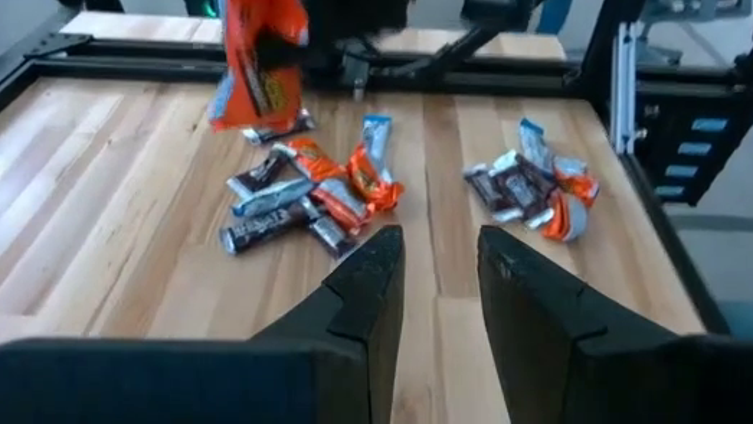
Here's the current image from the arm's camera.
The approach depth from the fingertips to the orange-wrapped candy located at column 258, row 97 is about 3 inches.
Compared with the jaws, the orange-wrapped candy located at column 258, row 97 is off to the left.
